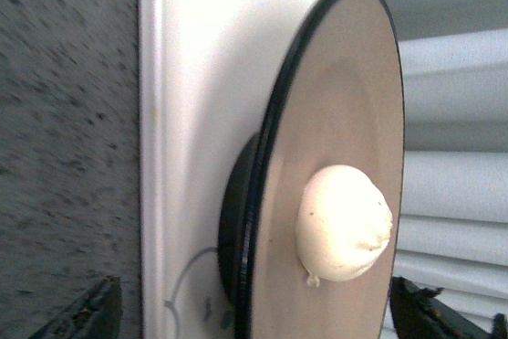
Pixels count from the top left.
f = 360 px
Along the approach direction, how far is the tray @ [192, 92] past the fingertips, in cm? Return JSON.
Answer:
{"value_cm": 5.5}
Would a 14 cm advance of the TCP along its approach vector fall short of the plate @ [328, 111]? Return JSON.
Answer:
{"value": false}
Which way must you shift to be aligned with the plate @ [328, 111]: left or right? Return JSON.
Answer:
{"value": "right"}
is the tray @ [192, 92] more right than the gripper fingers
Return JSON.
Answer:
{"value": false}
